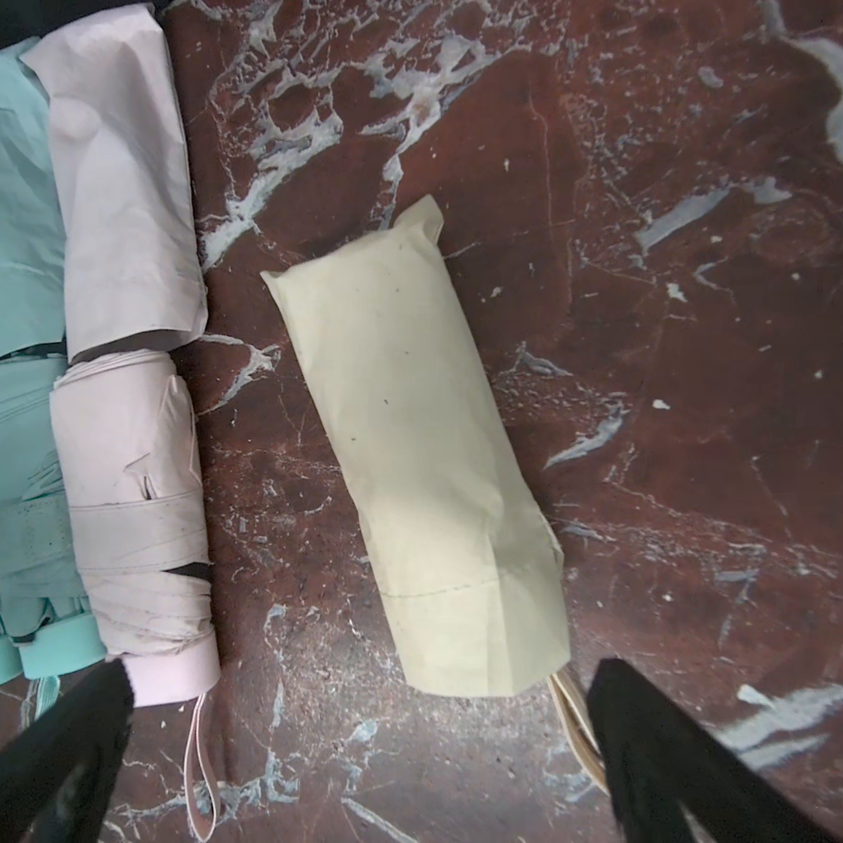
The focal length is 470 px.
Along the tool axis, the beige sleeve at (424,475) sits beyond the tool tip by 77 millimetres.
The sideways correction needed to align the end effector with the beige sleeve at (424,475) is 22 millimetres right.
